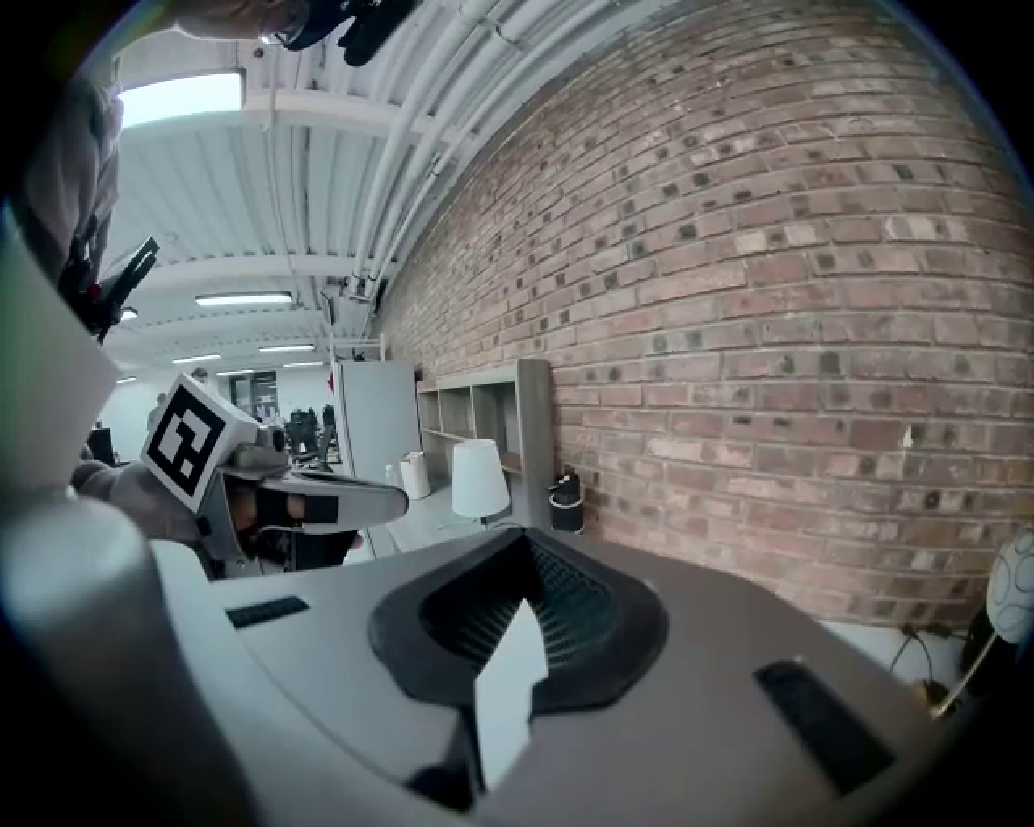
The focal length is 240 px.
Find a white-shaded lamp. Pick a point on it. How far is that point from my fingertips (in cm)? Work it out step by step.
Where the fingertips would meet: pixel (507, 529), depth ≈ 10.7 cm
White-shaded lamp: pixel (479, 490), depth ≈ 59.1 cm
Ahead = object depth − fingertip depth = 59.1 − 10.7 = 48.4 cm
Right of the fingertips ≈ -10.2 cm
Down from the fingertips ≈ 13.8 cm
Straight-line distance = √(ahead² + right² + down²) = √(48.4² + (-10.2)² + 13.8²) = 51.4 cm
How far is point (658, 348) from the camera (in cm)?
49.0
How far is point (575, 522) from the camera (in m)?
0.610
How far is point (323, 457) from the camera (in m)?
2.300
